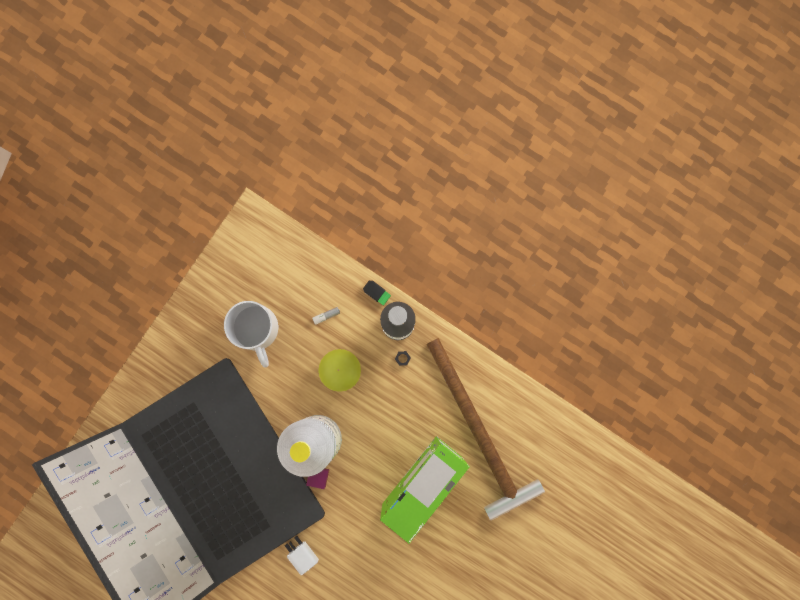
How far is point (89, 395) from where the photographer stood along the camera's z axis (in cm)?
244.5

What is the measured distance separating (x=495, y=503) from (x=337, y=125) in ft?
3.93

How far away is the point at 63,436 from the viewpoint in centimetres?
243.6

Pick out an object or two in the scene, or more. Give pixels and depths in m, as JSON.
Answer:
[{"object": "bottle", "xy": [398, 320], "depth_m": 1.517}]

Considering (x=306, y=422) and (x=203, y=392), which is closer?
(x=306, y=422)

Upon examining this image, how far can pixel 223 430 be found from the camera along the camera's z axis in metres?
1.72

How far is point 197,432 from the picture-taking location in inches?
67.66

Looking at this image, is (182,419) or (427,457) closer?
(427,457)

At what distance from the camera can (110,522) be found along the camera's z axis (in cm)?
158.9

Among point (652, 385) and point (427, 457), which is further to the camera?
point (652, 385)

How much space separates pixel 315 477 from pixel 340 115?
3.748 feet

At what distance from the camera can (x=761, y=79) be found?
99.04 inches

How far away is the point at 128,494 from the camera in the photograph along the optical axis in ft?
5.41

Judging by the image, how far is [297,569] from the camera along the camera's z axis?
1677 millimetres

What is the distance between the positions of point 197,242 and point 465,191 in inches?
28.00

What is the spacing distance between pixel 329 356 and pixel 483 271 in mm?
876

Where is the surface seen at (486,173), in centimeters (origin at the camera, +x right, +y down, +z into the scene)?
(22.7, -33.1, 249.4)

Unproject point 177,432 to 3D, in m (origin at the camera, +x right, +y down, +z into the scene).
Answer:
(-0.401, 0.239, 1.718)
